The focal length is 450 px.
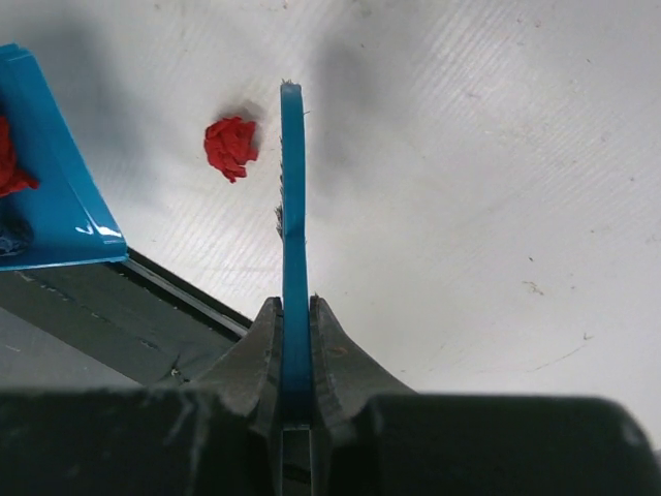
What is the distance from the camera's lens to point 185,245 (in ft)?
1.084

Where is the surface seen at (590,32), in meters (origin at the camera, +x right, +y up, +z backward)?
(0.123, 0.102, -0.218)

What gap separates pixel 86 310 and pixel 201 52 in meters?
0.267

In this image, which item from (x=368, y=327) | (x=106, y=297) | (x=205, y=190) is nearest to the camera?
(x=205, y=190)

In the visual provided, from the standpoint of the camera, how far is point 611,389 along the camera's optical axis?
0.350 m

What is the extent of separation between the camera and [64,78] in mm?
267

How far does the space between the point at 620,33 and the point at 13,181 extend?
331 mm

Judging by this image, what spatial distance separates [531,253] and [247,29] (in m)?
0.218

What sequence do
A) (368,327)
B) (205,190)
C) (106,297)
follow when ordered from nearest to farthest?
(205,190), (368,327), (106,297)

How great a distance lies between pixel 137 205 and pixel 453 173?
21.8 cm

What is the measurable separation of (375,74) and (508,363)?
240 millimetres

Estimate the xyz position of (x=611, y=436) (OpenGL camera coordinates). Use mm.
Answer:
(20, -14, -34)

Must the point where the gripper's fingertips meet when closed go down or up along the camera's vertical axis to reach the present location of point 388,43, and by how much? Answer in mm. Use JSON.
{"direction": "up", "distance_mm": 124}

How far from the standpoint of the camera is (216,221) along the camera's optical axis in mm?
314

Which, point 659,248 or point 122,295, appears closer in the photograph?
point 659,248

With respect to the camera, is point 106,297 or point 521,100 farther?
point 106,297

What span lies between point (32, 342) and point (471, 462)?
51.7 cm

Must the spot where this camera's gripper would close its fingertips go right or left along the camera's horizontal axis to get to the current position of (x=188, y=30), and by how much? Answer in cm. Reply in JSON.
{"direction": "left", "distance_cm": 6.8}

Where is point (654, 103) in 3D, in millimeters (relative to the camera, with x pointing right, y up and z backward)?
(162, 72, -233)

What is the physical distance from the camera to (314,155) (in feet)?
0.899

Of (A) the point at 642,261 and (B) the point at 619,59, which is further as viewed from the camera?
(A) the point at 642,261

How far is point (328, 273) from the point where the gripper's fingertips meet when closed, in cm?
17.7

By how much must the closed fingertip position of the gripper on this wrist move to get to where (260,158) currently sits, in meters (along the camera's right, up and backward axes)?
(-0.034, 0.076, -0.131)

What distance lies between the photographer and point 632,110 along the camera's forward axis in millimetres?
236

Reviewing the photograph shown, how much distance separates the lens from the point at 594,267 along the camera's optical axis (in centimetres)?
29.1

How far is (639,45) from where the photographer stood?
0.219 metres

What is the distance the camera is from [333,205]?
0.293m
